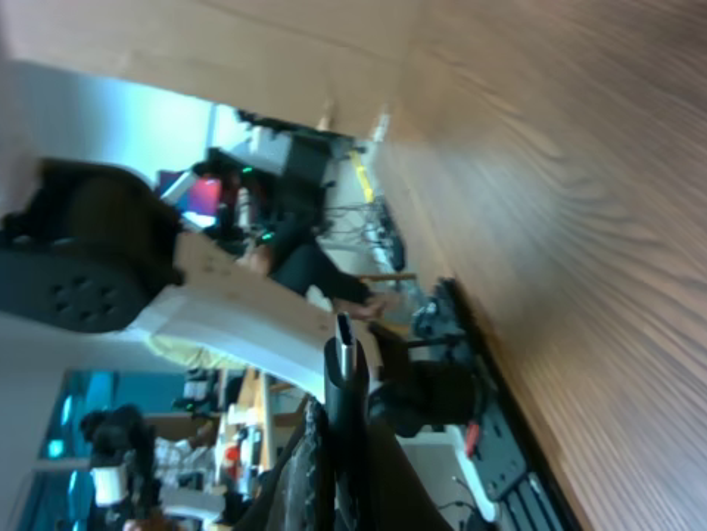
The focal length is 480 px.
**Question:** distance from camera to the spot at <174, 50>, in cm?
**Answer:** Around 76.4 cm.

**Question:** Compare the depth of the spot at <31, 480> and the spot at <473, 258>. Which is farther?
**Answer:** The spot at <31, 480>.

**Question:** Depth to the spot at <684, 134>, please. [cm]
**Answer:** Around 32.7 cm.

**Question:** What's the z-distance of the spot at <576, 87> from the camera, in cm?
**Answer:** Around 42.5 cm.

